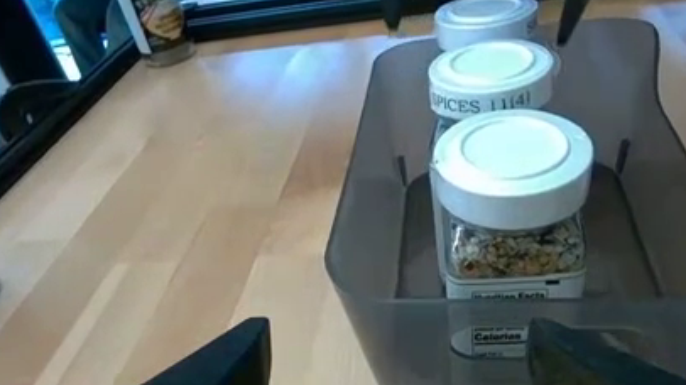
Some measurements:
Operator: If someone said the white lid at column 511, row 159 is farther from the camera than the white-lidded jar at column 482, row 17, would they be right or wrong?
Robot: Wrong.
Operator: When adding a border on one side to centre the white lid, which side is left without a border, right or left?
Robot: Left.
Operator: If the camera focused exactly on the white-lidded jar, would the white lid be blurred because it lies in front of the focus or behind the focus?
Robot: In front of the focus.
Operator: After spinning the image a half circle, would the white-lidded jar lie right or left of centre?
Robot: Left.
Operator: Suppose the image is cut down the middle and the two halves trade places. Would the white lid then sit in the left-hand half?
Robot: Yes.
